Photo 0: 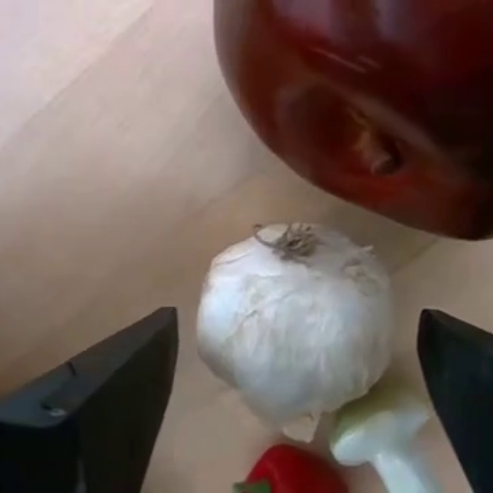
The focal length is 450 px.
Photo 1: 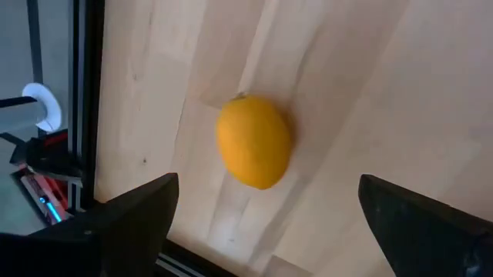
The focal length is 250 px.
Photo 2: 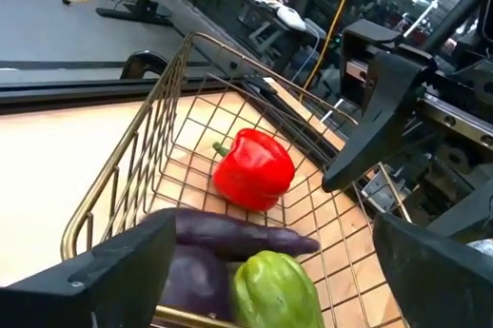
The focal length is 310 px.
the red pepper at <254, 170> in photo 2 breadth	2.8 in
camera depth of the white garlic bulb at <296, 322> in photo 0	3.5 in
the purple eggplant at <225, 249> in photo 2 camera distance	9.3 in
